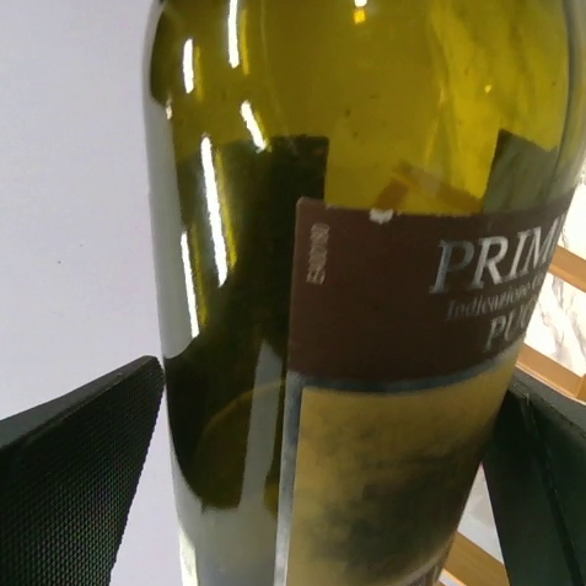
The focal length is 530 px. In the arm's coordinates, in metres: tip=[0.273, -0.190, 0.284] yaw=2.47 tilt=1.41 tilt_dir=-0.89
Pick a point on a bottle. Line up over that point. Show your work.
Bottle: at (369, 125)
Going straight down, the gripper lands: right of the picture
Error right in the picture ~ 0.044 m, ignoring height (the point only appears left of the landing spot because of the viewpoint)
Error up in the picture ~ 0.083 m
Picture right, in the arm's axes = (cos(yaw), sin(yaw)) = (cos(2.47), sin(2.47)) = (-0.783, 0.622)
Picture up, in the arm's axes = (-sin(yaw), cos(yaw)) = (-0.622, -0.783)
Move = error right * picture right + error up * picture up = 0.044 * (-0.783, 0.622) + 0.083 * (-0.622, -0.783) = (-0.086, -0.038) m
New position = tip + move = (0.273, -0.190) + (-0.086, -0.038) = (0.187, -0.228) m
Length of the move = sqrt((-0.086)**2 + (-0.038)**2) = 0.094 m
Already lined up (within 0.02 m)? 0.094 >= 0.02, so no
